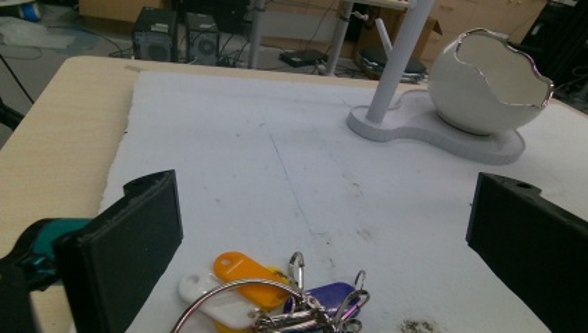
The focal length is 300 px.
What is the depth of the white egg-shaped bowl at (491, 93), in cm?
34.4
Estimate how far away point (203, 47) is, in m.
1.575
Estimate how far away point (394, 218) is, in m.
0.249
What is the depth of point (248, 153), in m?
0.278
